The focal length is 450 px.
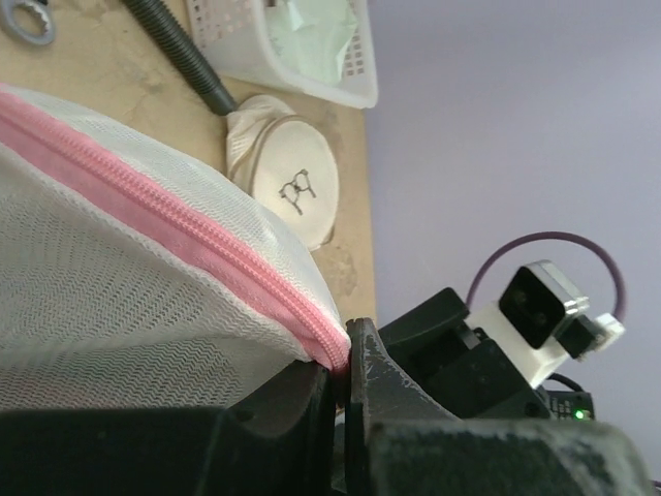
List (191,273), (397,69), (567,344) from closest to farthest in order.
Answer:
(191,273) < (567,344) < (397,69)

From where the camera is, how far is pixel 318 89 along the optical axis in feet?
1.441

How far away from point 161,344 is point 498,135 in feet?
2.399

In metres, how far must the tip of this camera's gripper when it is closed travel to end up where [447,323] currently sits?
0.137

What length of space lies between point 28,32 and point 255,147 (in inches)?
7.88

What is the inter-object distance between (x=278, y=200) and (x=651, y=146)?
560 millimetres

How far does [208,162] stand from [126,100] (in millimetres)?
94

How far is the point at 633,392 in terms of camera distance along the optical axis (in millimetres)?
612

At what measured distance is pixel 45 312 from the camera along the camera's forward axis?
111mm

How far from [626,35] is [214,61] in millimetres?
625

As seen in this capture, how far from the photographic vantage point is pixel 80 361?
111 millimetres

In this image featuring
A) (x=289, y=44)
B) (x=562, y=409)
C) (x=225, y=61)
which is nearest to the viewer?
(x=562, y=409)

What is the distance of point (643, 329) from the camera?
61.0 cm

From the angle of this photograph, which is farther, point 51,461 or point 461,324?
point 461,324

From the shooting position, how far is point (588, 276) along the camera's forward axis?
64.8 centimetres

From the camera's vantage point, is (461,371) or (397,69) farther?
(397,69)

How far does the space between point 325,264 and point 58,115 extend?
21.26 inches

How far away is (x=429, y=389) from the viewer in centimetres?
26.2

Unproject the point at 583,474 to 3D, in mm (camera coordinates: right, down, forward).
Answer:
(18, 16, 30)

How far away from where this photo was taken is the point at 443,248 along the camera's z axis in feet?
2.494

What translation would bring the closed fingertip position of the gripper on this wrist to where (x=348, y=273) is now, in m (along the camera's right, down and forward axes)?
(0.023, 0.013, 0.550)

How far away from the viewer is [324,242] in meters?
0.558

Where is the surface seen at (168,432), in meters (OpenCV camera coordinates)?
(-0.012, 0.014, 0.035)

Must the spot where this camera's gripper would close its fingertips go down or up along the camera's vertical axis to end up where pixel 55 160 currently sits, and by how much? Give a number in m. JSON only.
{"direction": "up", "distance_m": 0.045}

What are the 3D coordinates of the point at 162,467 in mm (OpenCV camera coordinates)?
(-12, 16, 33)

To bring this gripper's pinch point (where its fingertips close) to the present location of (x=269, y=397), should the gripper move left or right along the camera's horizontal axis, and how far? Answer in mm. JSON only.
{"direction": "left", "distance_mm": 18}

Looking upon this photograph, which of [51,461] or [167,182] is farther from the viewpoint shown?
[167,182]
